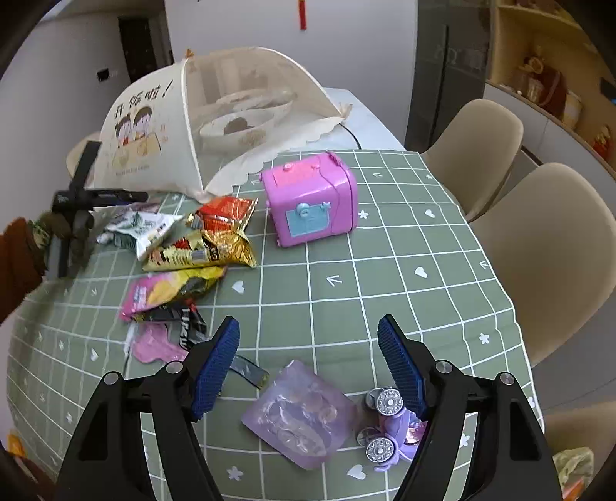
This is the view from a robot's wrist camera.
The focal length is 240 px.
How wide does the hand have to open to take the pink toy box?
8.9 centimeters
i need the depth for the worktop
24.4 centimeters
